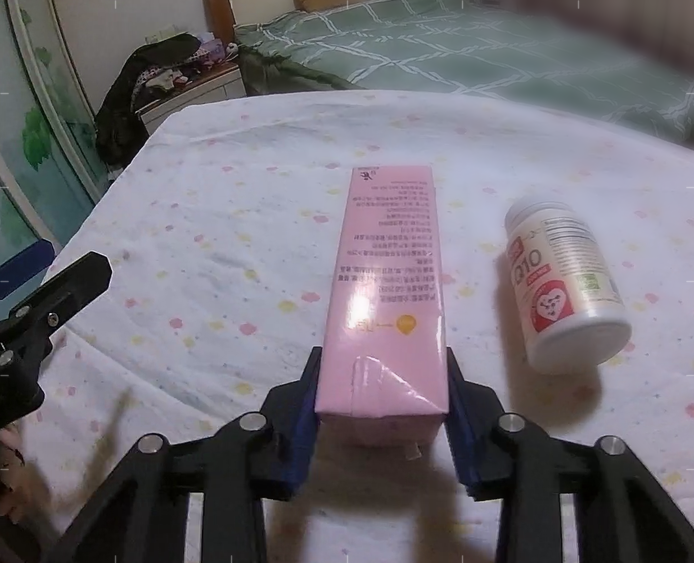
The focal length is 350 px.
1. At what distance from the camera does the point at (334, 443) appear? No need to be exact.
13 cm
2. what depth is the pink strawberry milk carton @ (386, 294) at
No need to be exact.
12 cm
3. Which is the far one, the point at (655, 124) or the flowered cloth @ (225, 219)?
the point at (655, 124)
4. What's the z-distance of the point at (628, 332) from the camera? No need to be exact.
10 cm
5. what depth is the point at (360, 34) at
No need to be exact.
127 cm
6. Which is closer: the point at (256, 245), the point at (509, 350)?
the point at (509, 350)
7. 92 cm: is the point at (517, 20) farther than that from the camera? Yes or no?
yes
